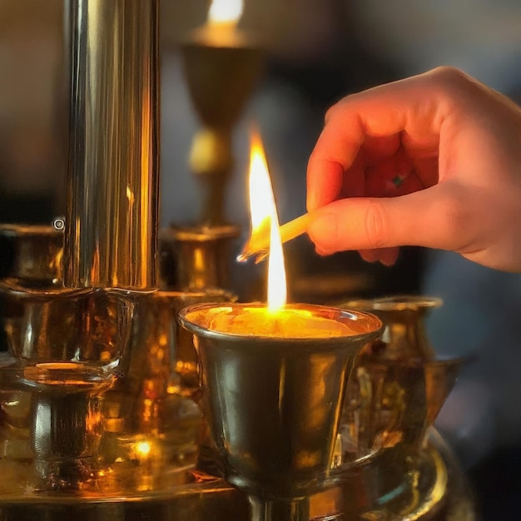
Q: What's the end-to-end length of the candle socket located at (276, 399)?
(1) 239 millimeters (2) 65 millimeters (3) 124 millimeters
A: 2
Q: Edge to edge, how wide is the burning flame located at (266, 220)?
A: 10 millimeters.
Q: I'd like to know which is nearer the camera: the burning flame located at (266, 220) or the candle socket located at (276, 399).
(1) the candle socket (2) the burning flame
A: 1
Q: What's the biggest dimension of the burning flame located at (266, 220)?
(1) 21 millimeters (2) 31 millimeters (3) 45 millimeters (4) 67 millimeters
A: 4
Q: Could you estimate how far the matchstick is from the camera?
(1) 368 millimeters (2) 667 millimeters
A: 1
